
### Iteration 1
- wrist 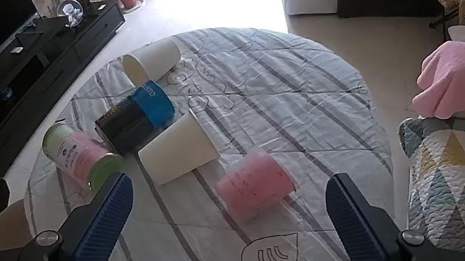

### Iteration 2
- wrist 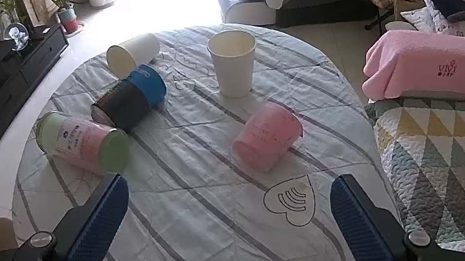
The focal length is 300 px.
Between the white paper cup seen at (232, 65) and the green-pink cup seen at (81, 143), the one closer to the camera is the green-pink cup.
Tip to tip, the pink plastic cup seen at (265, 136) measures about 8.6 cm.
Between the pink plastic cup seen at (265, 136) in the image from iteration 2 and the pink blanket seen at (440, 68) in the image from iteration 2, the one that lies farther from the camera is the pink blanket.
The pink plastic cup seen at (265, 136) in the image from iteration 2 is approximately 6.0 cm in width.
